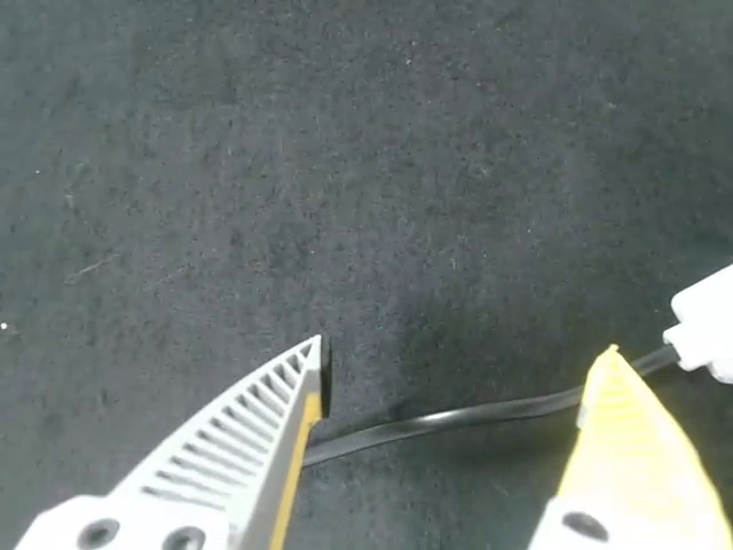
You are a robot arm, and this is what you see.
Question: In three-dimensional space, how far apart are point column 125, row 369 and point column 616, row 133? Answer in cm.
Answer: roughly 17.6 centimetres

Question: How far is point column 308, row 497 from me, looking through this camera? Answer in cm.
Answer: Approximately 15.7 centimetres.

Question: Taking depth into account, what's the distance between point column 706, row 238 and point column 64, row 416? Answer in cm.
Answer: approx 20.9 centimetres

